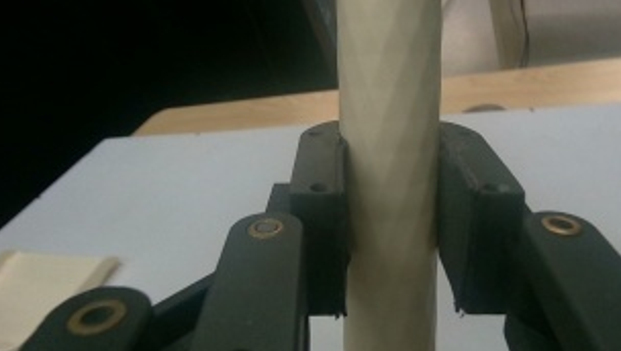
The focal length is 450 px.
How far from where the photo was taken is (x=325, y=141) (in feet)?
0.304

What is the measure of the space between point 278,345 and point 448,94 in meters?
0.439

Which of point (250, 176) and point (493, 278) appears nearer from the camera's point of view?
point (493, 278)

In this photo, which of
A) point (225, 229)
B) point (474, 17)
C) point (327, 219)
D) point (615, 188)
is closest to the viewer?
point (327, 219)

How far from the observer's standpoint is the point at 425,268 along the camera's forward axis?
3.54 inches

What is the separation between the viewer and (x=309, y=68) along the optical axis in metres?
1.558

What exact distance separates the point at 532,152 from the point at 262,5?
1.287 meters

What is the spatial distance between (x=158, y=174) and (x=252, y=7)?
1062 mm

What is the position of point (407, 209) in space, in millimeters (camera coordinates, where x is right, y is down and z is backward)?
(20, 7, -88)

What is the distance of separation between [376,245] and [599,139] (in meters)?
0.290

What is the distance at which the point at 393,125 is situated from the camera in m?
0.085

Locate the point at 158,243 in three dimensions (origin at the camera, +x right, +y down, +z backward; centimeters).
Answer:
(-13.9, 6.3, -42.6)

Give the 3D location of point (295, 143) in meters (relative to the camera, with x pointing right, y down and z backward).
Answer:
(-0.015, -0.033, -0.465)

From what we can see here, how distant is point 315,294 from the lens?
7.8 centimetres

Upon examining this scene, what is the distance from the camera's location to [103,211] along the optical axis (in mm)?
519

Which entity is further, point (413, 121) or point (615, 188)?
point (615, 188)

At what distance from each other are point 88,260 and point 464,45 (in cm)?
181.3

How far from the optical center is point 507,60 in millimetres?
1461

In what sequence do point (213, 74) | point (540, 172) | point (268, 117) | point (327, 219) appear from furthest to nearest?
point (213, 74)
point (268, 117)
point (540, 172)
point (327, 219)

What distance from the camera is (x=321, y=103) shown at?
0.547m

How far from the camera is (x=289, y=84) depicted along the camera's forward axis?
1.586 meters

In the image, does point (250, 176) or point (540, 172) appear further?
point (250, 176)

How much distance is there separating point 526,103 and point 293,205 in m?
0.380
